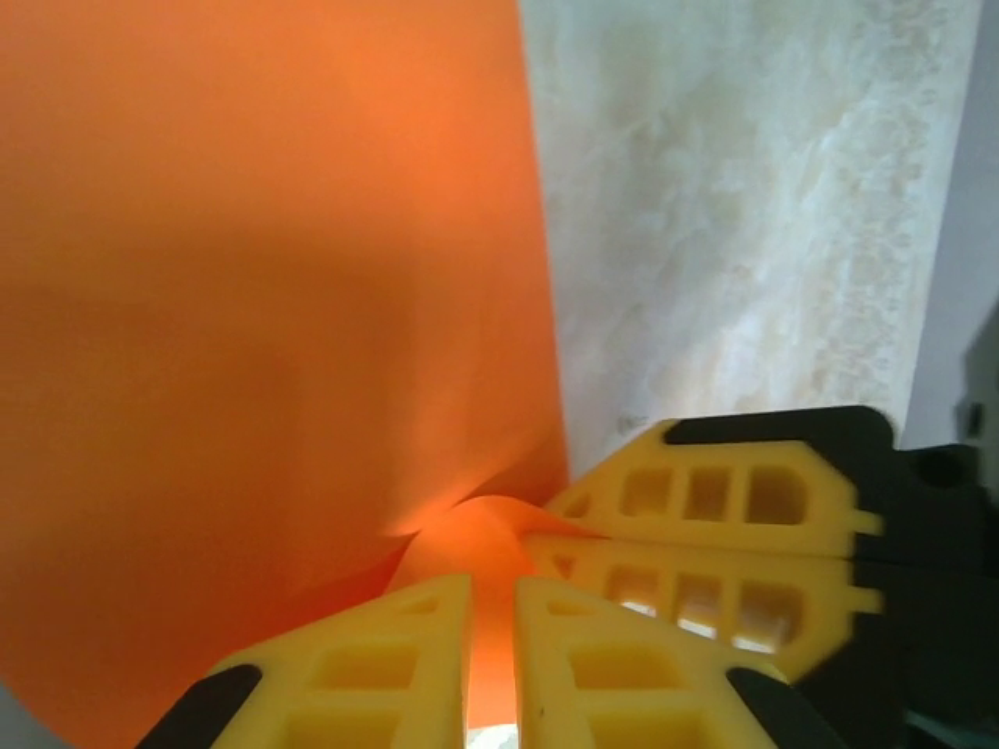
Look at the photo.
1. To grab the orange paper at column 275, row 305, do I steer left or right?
Left
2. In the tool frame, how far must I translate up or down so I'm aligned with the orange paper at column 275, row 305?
Up: 0.046 m
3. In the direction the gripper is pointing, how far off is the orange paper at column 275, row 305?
Roughly 0.007 m
